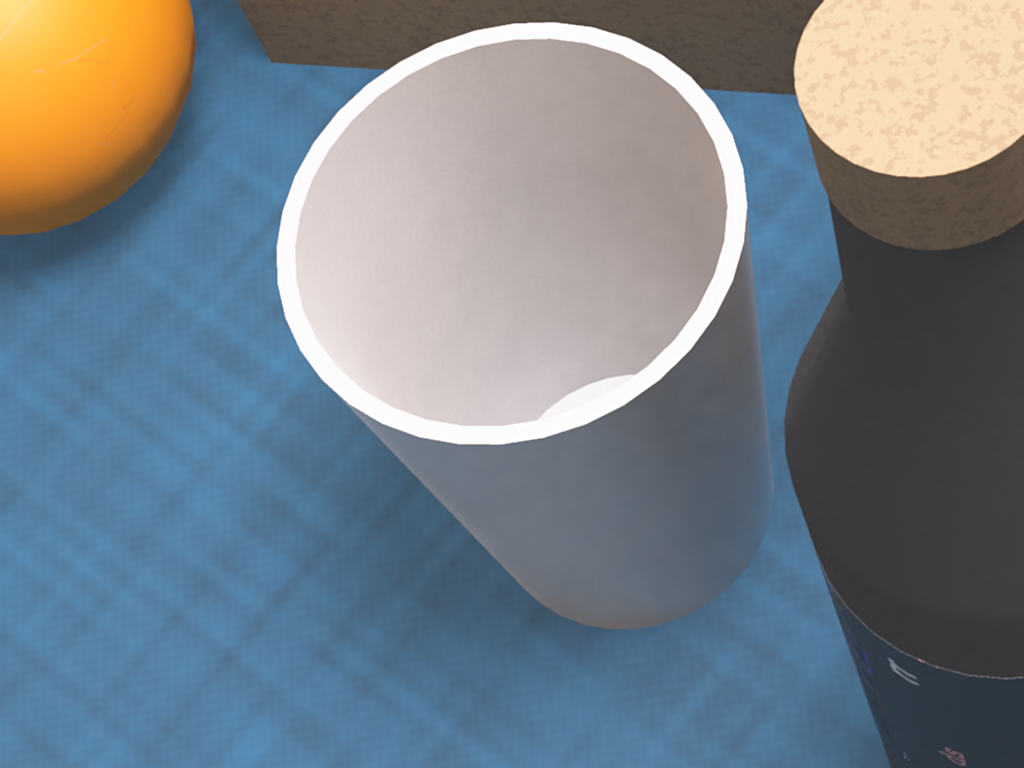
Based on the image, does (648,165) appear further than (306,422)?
No

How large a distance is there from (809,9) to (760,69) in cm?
2.7

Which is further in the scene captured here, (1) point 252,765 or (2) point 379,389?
(1) point 252,765

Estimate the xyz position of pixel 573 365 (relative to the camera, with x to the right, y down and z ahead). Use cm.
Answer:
(1.2, -0.4, 59.5)

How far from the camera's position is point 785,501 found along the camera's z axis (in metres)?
0.585

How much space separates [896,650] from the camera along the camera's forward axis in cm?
44.5

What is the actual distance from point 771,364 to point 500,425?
0.055 metres

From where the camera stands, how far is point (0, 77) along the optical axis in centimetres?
59.4

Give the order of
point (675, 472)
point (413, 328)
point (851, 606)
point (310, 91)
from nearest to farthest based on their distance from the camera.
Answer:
point (851, 606) → point (675, 472) → point (413, 328) → point (310, 91)

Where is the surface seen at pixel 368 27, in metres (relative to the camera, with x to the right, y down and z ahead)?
(-0.030, -0.074, 0.636)

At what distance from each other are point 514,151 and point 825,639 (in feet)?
0.359

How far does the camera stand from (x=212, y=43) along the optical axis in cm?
66.4

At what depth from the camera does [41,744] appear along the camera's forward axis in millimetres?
598

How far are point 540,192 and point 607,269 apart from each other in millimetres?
26

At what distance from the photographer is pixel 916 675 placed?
44.9 centimetres

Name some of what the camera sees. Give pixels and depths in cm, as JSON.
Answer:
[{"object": "cup", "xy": [538, 300], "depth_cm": 57.6}]

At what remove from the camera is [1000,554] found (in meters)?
0.410

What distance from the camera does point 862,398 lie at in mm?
402
